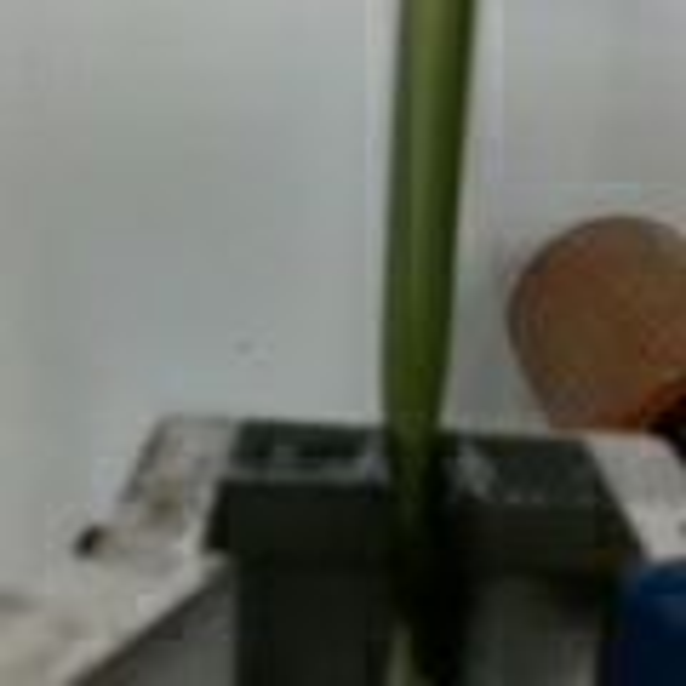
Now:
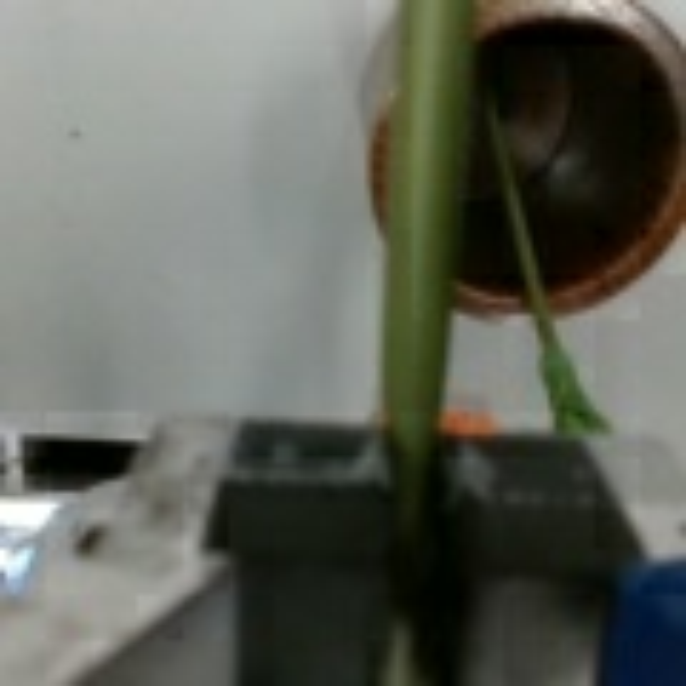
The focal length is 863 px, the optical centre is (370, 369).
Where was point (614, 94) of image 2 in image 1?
out of view
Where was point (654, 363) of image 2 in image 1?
out of view
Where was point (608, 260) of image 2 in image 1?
out of view
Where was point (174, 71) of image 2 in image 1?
[338, 293]
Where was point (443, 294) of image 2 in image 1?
on the gripper
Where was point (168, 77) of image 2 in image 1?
[332, 298]
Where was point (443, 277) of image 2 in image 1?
on the gripper
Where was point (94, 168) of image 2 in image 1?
[258, 375]
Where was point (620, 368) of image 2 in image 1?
out of view
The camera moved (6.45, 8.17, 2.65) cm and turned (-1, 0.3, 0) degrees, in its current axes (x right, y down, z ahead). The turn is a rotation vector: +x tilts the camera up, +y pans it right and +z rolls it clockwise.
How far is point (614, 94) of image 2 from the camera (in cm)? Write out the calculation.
Match in image 1: out of view, so can't triangulate
Depth by eye ≈ 33.6 cm
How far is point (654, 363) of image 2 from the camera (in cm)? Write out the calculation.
Match in image 1: out of view, so can't triangulate
Depth by eye ≈ 41.2 cm
